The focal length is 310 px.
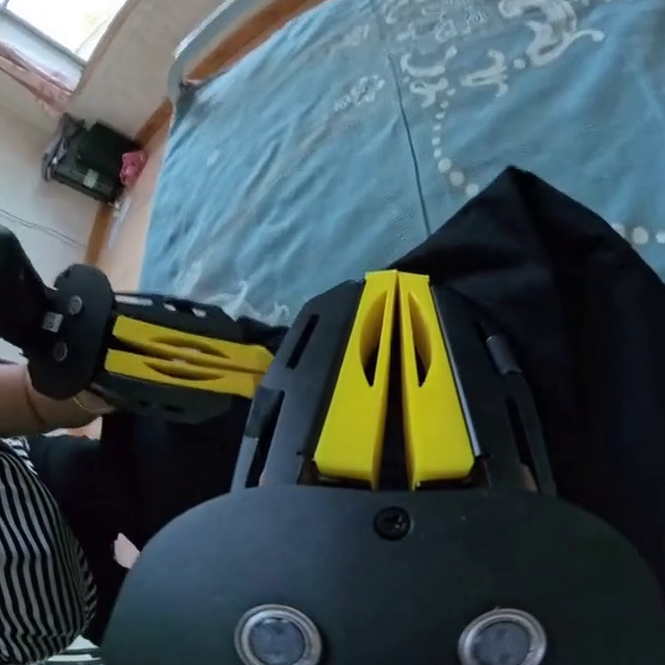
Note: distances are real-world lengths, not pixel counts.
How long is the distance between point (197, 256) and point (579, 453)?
474 millimetres

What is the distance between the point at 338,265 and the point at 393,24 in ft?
1.093

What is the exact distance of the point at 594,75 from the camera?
12.9 cm

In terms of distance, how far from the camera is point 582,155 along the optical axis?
0.144 metres

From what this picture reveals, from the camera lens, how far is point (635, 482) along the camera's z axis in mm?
115

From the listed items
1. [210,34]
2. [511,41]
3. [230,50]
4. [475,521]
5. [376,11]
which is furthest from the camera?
[230,50]

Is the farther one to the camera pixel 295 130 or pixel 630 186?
pixel 295 130

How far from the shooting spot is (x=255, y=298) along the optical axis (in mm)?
329

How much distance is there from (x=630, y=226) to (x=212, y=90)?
30.17 inches

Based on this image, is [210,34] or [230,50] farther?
[230,50]

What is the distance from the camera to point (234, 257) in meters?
0.364

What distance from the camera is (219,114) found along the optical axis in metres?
0.482

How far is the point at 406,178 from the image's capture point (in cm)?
23.2

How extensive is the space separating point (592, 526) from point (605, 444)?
0.474ft

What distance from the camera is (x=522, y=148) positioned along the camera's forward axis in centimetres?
17.3

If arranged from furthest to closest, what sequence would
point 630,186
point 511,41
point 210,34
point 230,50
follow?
point 230,50
point 210,34
point 511,41
point 630,186

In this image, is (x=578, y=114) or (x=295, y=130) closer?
(x=578, y=114)

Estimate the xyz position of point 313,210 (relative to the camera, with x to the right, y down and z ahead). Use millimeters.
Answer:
(-21, -118, 292)

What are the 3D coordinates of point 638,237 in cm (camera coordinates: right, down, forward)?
(18.8, -5.3, 12.3)

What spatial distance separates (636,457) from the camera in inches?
4.61

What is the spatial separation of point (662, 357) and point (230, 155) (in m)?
0.546

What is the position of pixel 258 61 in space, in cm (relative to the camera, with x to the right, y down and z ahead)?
(-17.0, -49.7, 44.4)

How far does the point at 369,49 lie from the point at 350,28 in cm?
9.4
